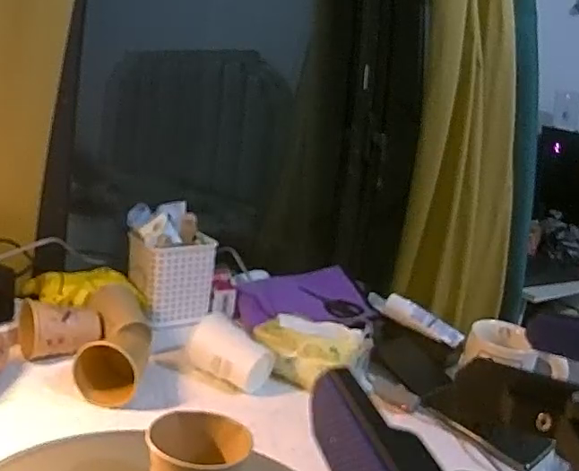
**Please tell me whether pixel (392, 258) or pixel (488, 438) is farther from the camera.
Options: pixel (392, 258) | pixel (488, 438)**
pixel (392, 258)

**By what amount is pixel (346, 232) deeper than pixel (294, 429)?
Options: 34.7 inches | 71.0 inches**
34.7 inches

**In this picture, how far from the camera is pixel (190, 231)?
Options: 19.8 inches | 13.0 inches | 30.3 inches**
30.3 inches

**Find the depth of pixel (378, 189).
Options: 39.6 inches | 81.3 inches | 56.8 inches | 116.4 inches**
56.8 inches

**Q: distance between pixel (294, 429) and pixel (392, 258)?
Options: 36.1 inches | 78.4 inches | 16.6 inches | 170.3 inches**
36.1 inches

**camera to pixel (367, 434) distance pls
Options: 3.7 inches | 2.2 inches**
3.7 inches

